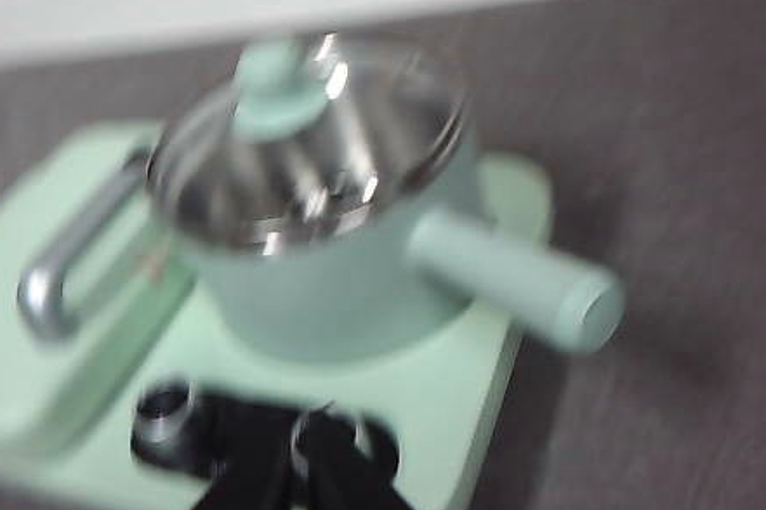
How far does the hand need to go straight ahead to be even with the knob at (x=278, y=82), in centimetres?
24 cm
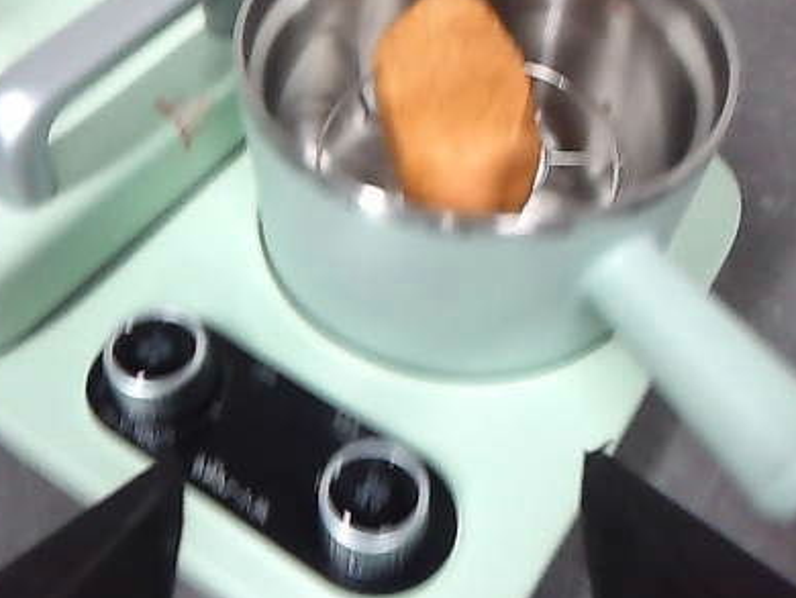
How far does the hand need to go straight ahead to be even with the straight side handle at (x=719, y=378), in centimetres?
11 cm
